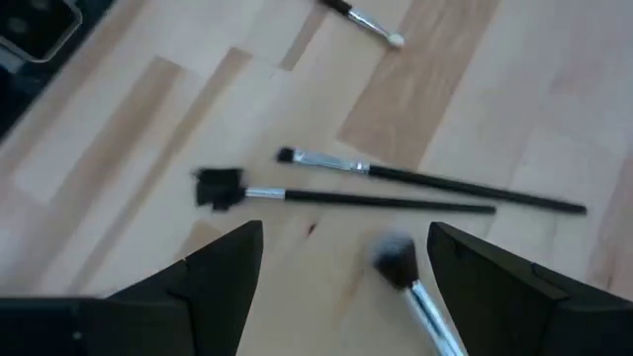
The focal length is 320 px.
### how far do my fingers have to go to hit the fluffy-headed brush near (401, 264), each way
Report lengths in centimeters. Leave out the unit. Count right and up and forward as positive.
[2.8, -3.3, 2.9]

